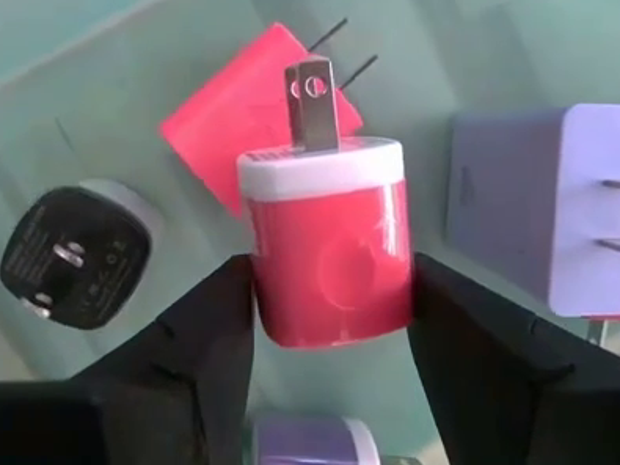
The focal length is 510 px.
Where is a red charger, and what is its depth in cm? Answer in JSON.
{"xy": [322, 186], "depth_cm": 8.7}
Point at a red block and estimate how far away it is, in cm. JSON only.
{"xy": [233, 120], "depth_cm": 11.4}
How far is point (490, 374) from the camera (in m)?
0.069
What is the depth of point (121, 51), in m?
0.145
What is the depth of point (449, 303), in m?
0.081
